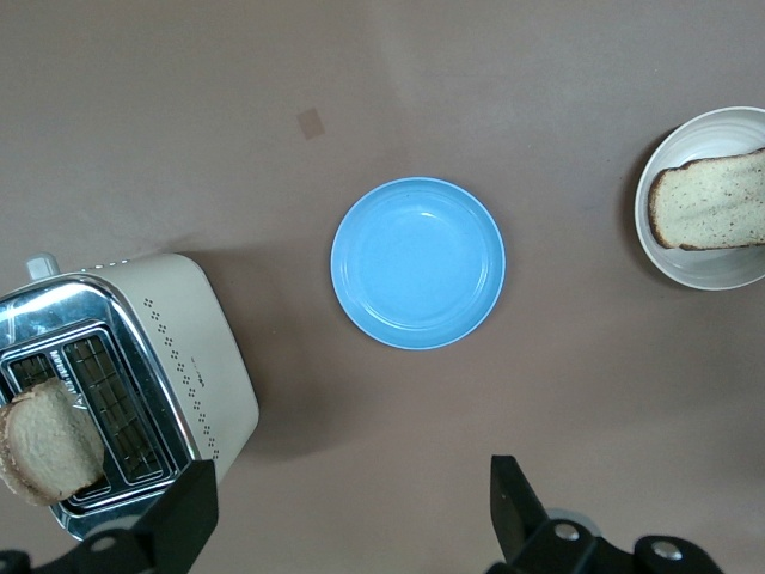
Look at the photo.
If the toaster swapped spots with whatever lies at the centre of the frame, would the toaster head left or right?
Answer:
right
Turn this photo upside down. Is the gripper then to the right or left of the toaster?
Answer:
left
